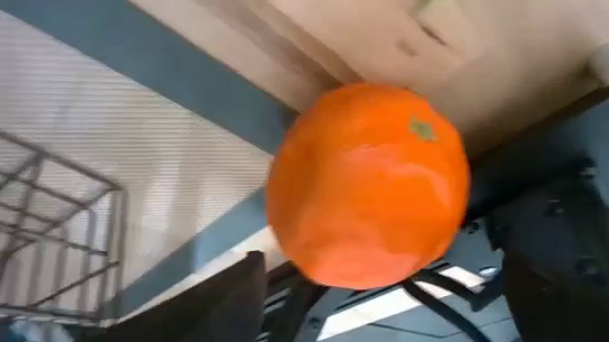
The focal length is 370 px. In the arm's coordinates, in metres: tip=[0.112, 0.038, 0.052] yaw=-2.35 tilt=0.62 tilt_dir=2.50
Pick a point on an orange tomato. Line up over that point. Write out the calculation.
Orange tomato: pixel (369, 184)
Where the gripper would land: (391, 264)
Error right in the image ≈ -0.006 m
Error up in the image ≈ 0.024 m
Image right, in the arm's axes = (cos(yaw), sin(yaw)) = (cos(-2.35), sin(-2.35)) = (-0.703, -0.711)
Image up, in the arm's axes = (-sin(yaw), cos(yaw)) = (0.711, -0.703)
Move = error right × image right + error up × image up = -0.006 × (-0.703, -0.711) + 0.024 × (0.711, -0.703) = (0.021, -0.013) m
Target = tip + move = (0.112, 0.038) + (0.021, -0.013) = (0.133, 0.025) m
Distance to move = √(0.021² + (-0.013)²) = 0.025 m
Lined up to begin with (within 0.02 m)? 0.025 ≥ 0.02, so no
